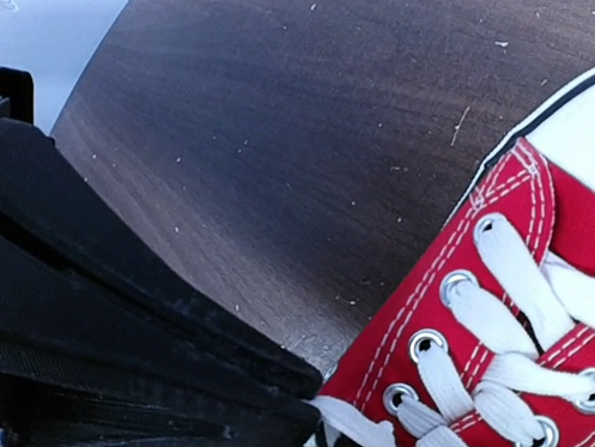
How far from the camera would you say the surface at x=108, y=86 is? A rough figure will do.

38 cm, roughly.

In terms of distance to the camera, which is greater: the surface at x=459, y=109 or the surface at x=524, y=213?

The surface at x=459, y=109 is more distant.

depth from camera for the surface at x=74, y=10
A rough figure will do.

It's about 44 cm away.

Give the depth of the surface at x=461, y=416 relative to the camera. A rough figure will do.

Roughly 8 cm from the viewpoint.

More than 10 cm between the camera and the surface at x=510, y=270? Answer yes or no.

no

